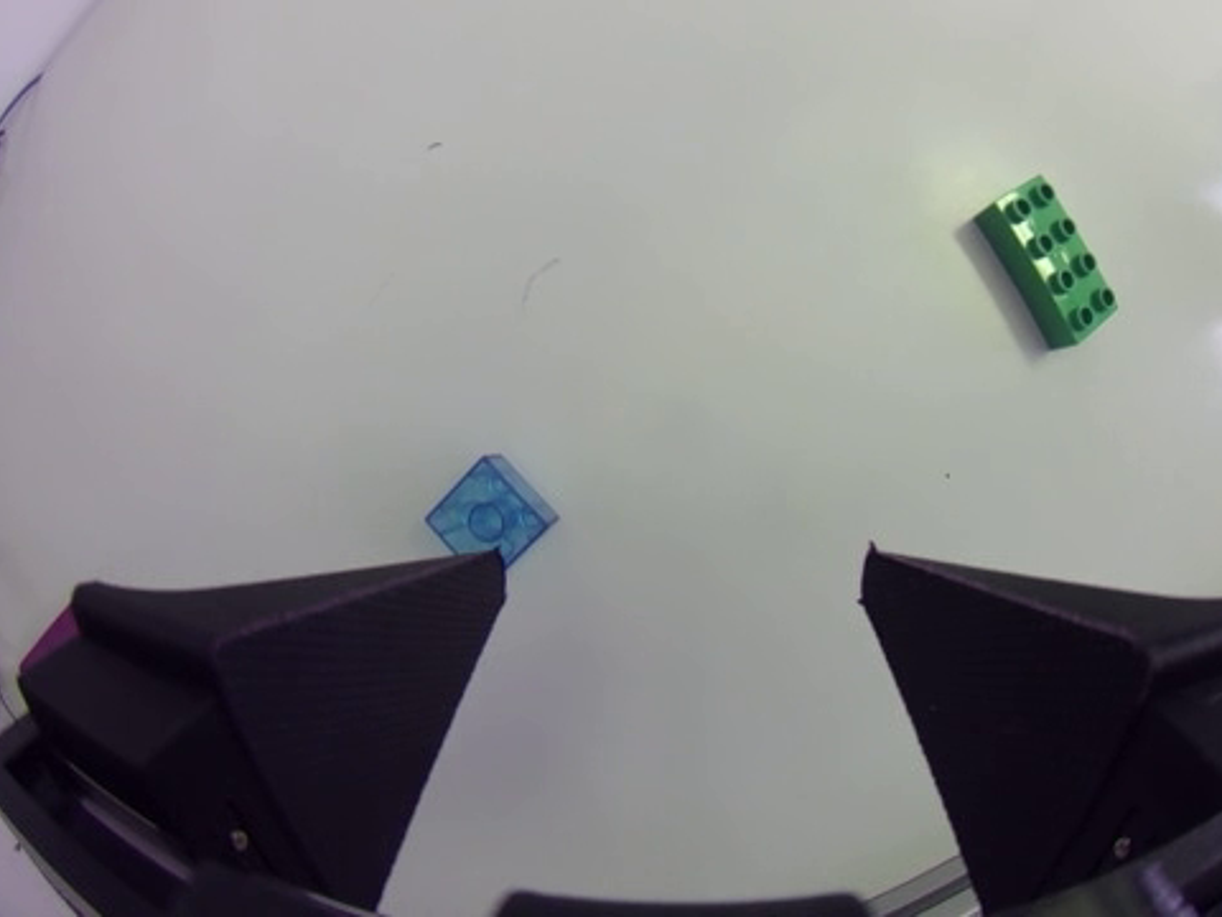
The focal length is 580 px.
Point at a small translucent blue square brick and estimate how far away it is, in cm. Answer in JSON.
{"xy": [492, 513], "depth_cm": 17.7}
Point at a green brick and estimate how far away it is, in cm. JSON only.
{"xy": [1029, 230], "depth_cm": 18.3}
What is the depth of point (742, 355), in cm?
20.0
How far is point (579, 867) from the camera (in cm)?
19.4
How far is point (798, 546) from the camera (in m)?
0.198
